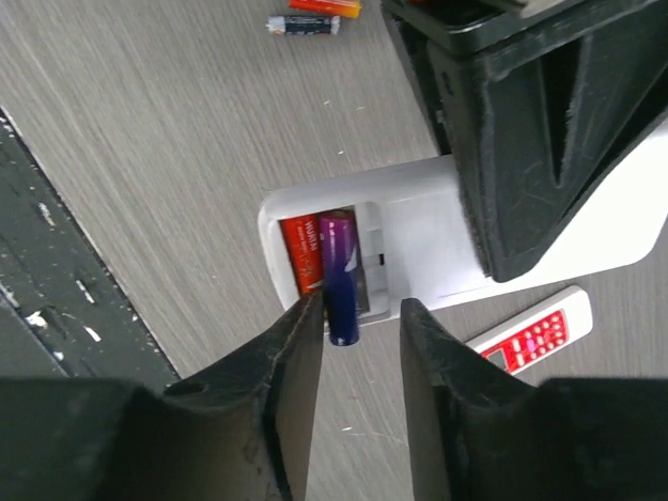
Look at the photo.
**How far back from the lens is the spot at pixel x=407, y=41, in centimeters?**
That's 11.9 cm.

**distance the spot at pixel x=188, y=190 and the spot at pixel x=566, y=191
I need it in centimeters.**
roughly 24.5 cm

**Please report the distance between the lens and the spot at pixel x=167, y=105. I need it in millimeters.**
Somewhere near 285 mm.

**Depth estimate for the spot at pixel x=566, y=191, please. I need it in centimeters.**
The depth is 12.1 cm.

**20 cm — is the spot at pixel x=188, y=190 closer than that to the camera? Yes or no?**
no

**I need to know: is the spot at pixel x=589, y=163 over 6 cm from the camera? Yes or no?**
yes

